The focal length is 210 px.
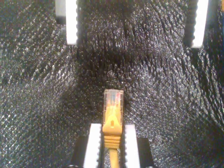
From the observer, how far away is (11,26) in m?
0.436

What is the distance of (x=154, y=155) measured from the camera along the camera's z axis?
0.429 m

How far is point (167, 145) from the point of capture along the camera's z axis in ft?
1.421

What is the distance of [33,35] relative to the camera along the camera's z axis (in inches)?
17.15

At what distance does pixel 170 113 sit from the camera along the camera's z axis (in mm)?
441

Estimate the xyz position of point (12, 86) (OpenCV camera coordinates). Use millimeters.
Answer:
(-205, 7, 431)

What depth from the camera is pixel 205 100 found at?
0.444m

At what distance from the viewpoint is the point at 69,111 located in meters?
0.429

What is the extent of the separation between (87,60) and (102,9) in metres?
0.111

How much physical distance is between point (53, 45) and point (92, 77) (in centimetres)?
10.3

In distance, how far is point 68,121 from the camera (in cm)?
42.8

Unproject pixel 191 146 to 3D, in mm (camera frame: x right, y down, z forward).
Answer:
(157, 128, 435)

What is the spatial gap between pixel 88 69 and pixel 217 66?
0.883 ft

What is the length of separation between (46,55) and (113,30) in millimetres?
147

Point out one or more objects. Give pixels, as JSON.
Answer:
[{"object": "plug", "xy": [113, 105]}]
